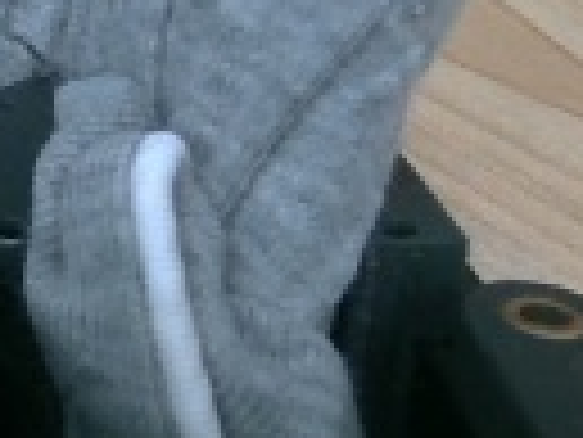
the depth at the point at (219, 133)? Roughly 8.1 cm.
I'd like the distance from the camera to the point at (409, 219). Depth: 8.1 cm.
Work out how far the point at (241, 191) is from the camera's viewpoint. 8.0 cm, roughly.
